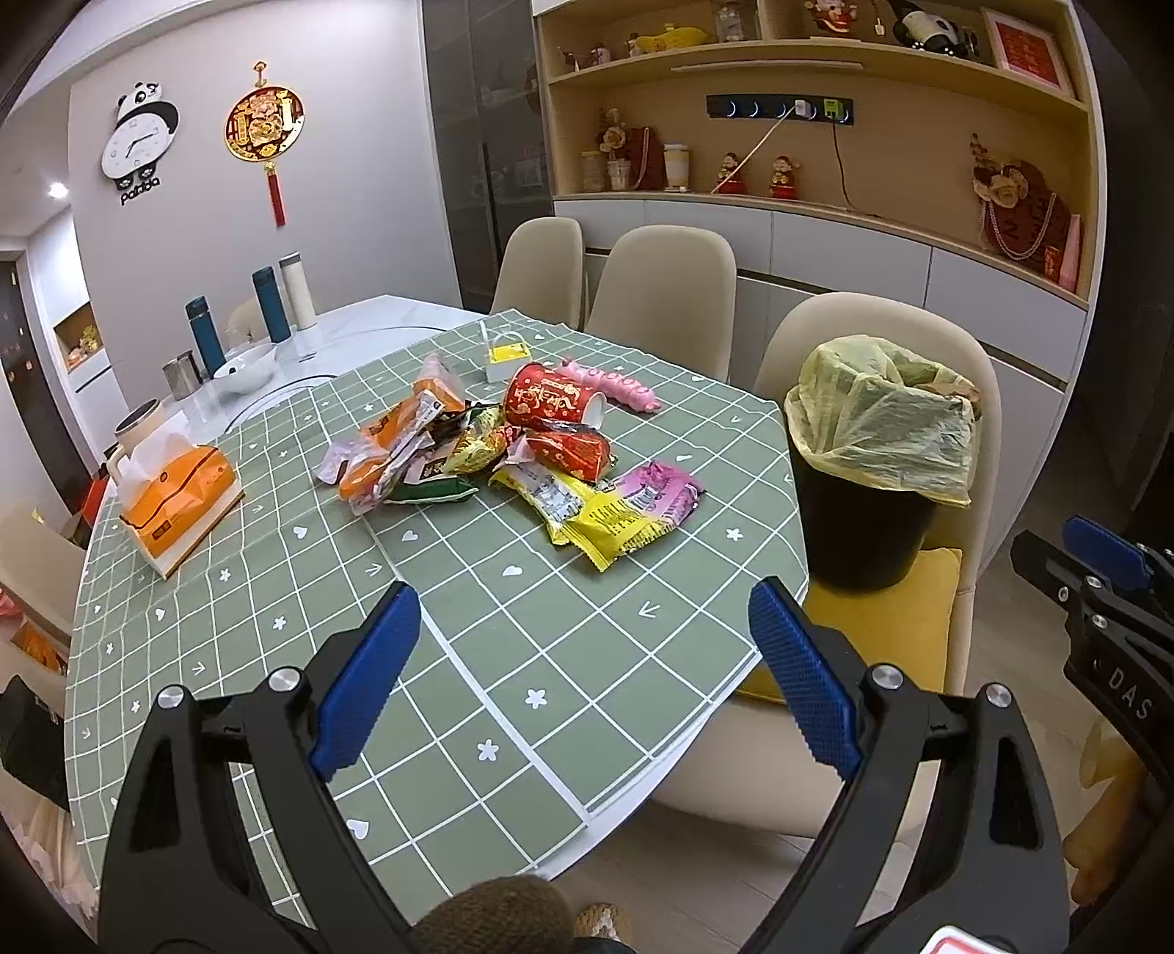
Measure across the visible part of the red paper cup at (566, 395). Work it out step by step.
True size ≈ 9.9 cm
Edges: (506, 393), (605, 397)
Size in pixels = √((605 − 506)² + (397 − 393)²) = 99 px
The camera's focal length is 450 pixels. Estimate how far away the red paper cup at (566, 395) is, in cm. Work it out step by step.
Depth = focal length × true size ÷ size in pixels = 450 × 9.9 ÷ 99 = 45.0 cm
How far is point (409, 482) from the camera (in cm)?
39.4
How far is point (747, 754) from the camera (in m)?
0.468
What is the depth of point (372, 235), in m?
1.792
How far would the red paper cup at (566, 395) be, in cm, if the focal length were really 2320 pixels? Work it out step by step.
Depth = focal length × true size ÷ size in pixels = 2320 × 9.9 ÷ 99 = 232.0 cm
